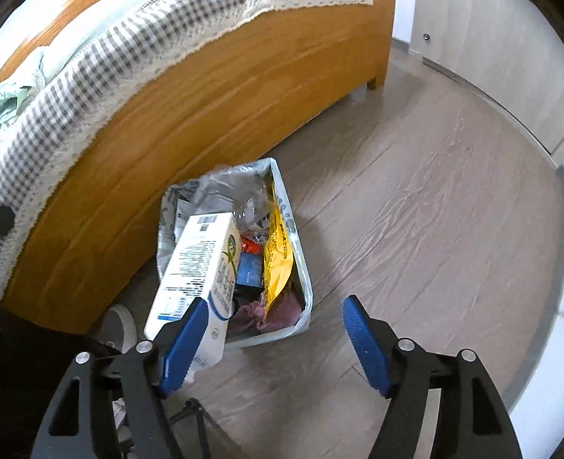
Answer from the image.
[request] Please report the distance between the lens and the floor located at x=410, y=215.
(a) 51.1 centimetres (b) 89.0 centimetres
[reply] a
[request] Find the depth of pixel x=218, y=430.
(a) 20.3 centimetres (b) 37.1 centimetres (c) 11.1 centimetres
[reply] b
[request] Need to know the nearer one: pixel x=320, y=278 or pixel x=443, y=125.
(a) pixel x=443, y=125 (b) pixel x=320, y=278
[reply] b
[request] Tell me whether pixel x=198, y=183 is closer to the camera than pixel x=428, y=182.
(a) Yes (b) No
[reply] a
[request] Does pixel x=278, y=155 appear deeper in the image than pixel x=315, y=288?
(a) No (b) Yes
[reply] b
